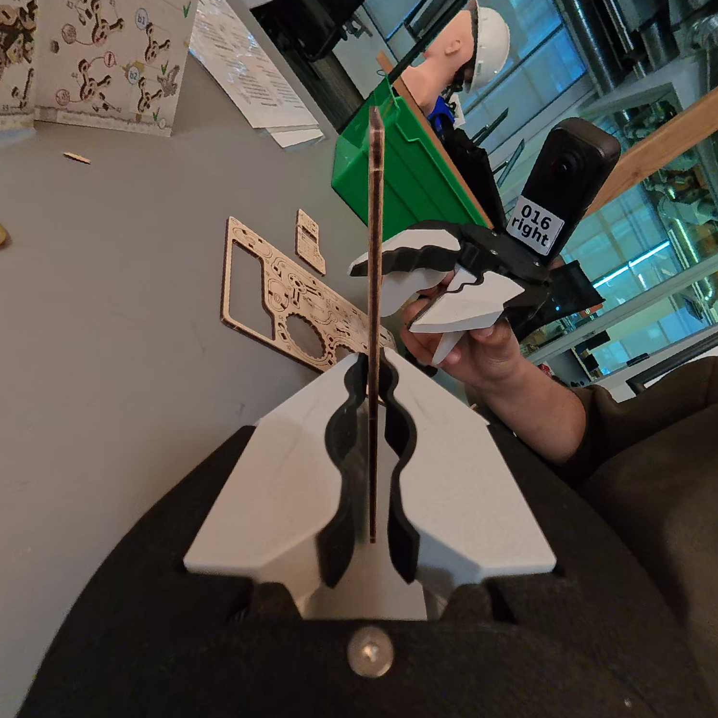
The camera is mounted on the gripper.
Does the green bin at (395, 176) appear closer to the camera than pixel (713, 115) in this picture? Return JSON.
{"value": true}

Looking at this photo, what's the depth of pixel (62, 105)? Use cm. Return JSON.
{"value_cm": 18.2}

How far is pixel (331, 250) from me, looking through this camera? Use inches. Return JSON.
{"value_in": 13.9}

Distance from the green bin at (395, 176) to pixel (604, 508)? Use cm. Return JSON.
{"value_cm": 37.8}

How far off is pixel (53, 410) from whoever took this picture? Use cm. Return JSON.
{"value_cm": 11.8}

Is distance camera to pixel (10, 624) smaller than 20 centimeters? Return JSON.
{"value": true}

